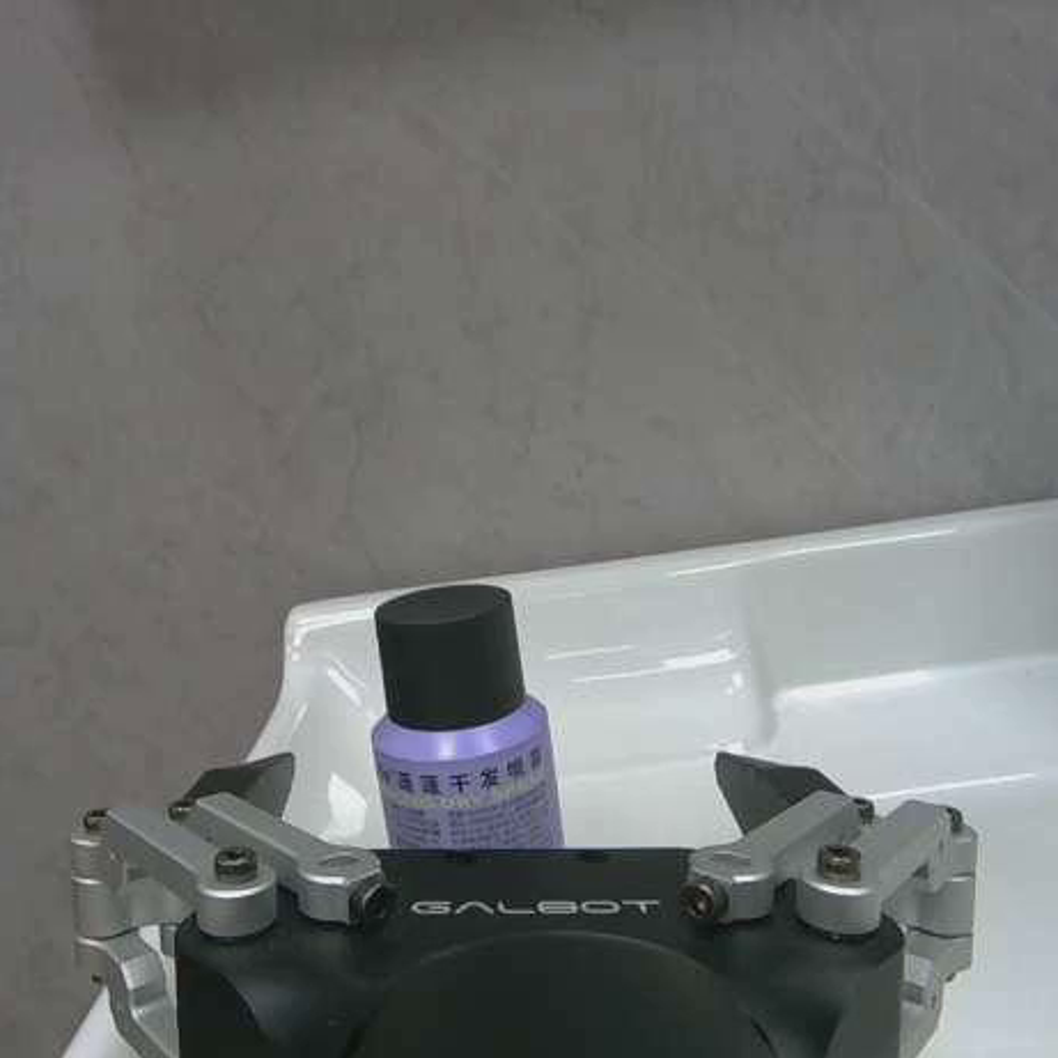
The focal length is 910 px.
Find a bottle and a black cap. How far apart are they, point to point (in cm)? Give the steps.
Bottle: at (464, 747), depth ≈ 20.6 cm
Black cap: at (448, 641), depth ≈ 20.7 cm
Difference across the image ≈ 2.4 cm
Depth difference = 20.7 − 20.6 = 0.1 cm
Total distance = √(difference across the image² + depth difference²) = √(2.4² + 0.1²) = 2.4 cm
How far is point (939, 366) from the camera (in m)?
0.425
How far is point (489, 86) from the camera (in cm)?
40.8
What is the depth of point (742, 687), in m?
0.405
